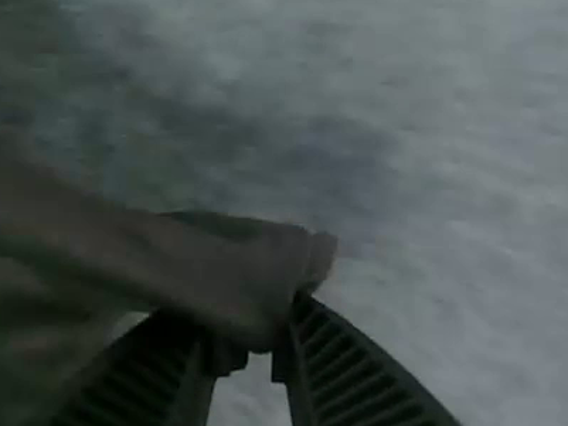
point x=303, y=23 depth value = 0.324 metres.
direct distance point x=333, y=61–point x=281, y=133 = 0.050 metres.
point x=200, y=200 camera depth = 0.300 metres.
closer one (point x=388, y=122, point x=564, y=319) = Point x=388, y=122.
